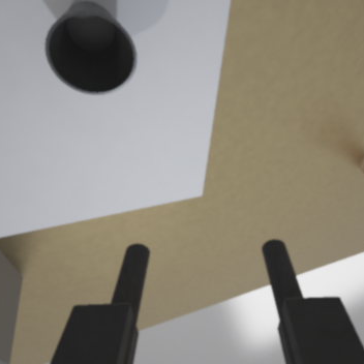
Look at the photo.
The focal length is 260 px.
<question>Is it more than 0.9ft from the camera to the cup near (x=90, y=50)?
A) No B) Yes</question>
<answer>B</answer>
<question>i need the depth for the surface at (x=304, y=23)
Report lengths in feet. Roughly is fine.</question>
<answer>4ft.</answer>
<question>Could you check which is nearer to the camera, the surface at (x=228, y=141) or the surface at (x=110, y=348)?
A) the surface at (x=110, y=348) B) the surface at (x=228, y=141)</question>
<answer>A</answer>
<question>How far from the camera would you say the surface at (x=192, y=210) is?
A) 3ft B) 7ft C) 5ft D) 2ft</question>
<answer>B</answer>
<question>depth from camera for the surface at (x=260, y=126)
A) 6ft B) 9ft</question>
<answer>A</answer>
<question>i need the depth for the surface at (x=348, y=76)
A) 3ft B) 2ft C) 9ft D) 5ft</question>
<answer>D</answer>
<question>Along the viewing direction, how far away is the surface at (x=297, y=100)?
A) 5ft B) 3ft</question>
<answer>A</answer>
